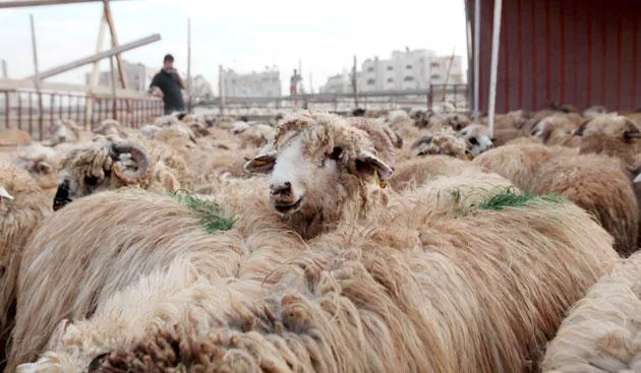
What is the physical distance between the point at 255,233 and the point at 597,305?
57.5 inches

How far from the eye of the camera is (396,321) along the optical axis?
1.82 metres

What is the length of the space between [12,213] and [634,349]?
4.04 meters

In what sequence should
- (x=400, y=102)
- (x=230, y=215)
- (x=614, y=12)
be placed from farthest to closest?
(x=400, y=102) > (x=614, y=12) > (x=230, y=215)

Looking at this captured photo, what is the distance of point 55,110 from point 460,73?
32145mm

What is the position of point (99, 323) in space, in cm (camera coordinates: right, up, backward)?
(-58, -36, -169)

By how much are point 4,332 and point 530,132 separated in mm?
9312

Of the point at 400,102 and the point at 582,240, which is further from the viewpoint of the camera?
the point at 400,102

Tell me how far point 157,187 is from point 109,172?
38 centimetres

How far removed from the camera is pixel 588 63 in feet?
58.2

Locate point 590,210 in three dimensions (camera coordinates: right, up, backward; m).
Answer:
(1.96, -0.18, -4.68)

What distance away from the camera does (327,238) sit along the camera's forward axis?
233 centimetres

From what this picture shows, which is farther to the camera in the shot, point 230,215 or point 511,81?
point 511,81

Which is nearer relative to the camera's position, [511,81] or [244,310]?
[244,310]

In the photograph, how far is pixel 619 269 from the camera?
8.27 feet

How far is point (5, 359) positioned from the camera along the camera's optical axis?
3791 millimetres

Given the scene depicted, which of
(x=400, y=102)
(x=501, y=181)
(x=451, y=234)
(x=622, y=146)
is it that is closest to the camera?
(x=451, y=234)

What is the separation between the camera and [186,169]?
6227mm

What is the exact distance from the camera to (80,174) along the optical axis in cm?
490

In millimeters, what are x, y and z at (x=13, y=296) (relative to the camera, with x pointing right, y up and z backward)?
(-1976, -708, -4160)

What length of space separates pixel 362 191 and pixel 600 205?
2132 mm

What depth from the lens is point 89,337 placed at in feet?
5.23

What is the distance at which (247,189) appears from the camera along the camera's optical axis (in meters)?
4.12
